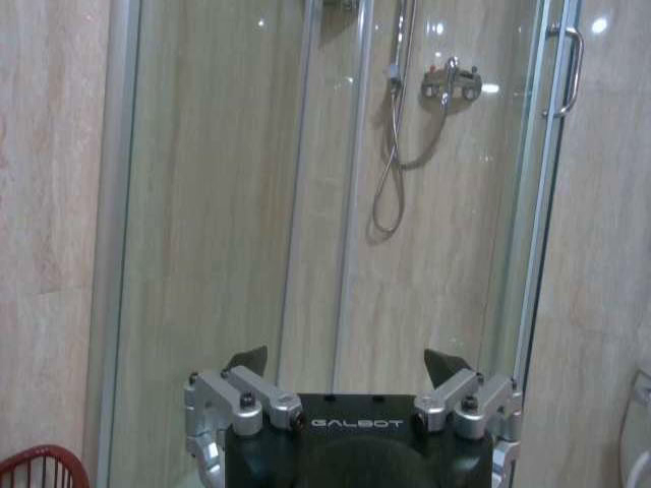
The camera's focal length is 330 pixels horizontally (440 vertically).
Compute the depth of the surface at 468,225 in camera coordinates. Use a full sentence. The camera is separated from the surface at 468,225 by 115.3 centimetres.
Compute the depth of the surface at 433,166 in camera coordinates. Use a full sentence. The camera is separated from the surface at 433,166 by 119.3 centimetres.
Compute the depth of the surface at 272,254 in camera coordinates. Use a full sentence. The camera is separated from the surface at 272,254 by 102.8 centimetres.
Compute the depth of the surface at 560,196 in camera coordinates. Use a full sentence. The camera is separated from the surface at 560,196 by 106.3 centimetres.
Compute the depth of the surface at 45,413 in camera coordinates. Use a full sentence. The camera is separated from the surface at 45,413 by 57.2 centimetres.
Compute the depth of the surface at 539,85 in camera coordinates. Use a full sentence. The camera is separated from the surface at 539,85 by 79.8 centimetres.
